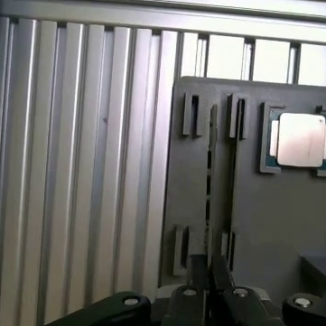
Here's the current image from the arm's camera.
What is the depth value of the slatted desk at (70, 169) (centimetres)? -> approximately 30.5 centimetres
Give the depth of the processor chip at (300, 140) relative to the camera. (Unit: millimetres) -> approximately 280 millimetres
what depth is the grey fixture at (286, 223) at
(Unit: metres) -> approximately 0.295 metres
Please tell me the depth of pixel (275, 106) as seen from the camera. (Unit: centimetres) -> approximately 28.1 centimetres
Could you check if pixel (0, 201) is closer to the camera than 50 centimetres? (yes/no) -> yes
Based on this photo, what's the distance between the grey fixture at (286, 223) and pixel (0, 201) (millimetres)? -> approximately 244 millimetres
